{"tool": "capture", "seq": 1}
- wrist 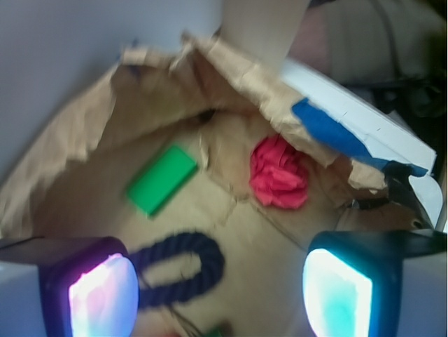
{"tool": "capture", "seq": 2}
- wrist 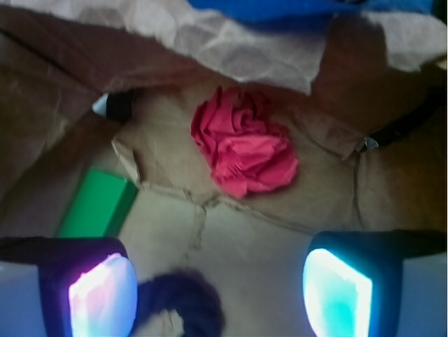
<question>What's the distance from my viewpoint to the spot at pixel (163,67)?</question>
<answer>approx. 11.9 cm</answer>
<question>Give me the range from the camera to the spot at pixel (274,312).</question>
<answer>approx. 11.8 cm</answer>
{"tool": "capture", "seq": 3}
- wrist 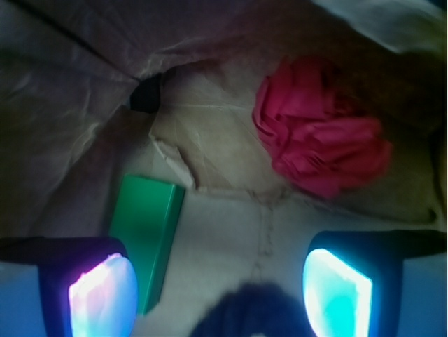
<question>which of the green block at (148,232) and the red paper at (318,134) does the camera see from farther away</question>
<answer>the green block</answer>
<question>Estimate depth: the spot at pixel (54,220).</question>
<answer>approx. 10.4 cm</answer>
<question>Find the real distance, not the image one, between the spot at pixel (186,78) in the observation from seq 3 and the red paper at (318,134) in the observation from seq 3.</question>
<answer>approx. 7.5 cm</answer>
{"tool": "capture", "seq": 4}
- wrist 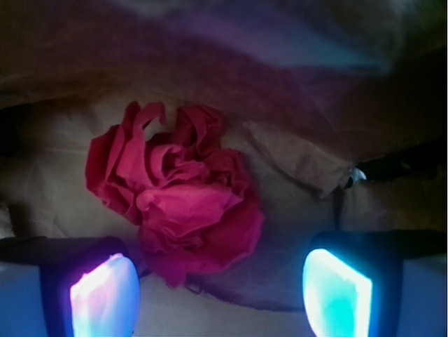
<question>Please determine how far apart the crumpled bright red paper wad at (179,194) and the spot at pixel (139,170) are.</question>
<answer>approx. 1.3 cm</answer>
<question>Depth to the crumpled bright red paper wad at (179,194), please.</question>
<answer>approx. 6.4 cm</answer>
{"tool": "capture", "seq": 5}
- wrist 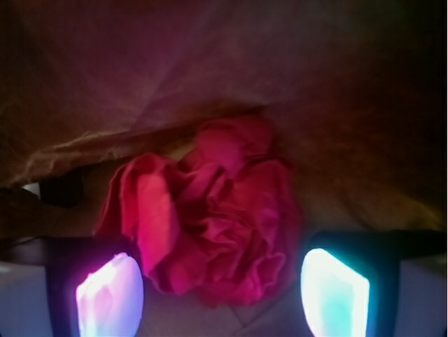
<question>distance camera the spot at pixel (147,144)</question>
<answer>approx. 7.8 cm</answer>
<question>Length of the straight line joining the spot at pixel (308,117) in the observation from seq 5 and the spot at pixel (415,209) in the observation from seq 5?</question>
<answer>approx. 5.1 cm</answer>
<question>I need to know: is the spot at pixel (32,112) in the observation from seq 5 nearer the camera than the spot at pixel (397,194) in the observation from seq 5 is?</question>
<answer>yes</answer>
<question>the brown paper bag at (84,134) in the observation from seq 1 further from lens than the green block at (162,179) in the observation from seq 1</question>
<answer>no</answer>
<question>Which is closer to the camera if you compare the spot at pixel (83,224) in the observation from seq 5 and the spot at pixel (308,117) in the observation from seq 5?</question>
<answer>the spot at pixel (308,117) in the observation from seq 5</answer>
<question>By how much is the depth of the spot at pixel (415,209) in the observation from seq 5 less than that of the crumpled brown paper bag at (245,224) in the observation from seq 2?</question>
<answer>6.0 cm</answer>
